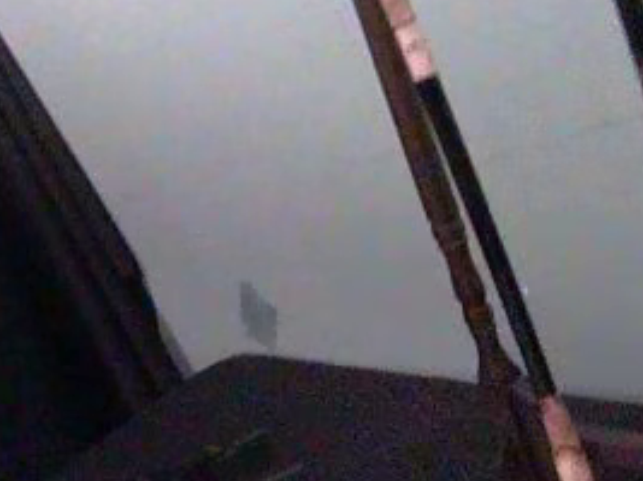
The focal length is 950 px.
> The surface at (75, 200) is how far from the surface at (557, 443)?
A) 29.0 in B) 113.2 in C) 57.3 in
A
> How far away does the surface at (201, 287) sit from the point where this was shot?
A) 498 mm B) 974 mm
B
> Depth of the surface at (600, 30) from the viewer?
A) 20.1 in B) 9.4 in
A
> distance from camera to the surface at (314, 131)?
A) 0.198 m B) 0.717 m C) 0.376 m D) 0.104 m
B
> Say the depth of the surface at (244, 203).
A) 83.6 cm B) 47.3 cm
A
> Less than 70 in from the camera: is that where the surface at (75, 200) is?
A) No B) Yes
B
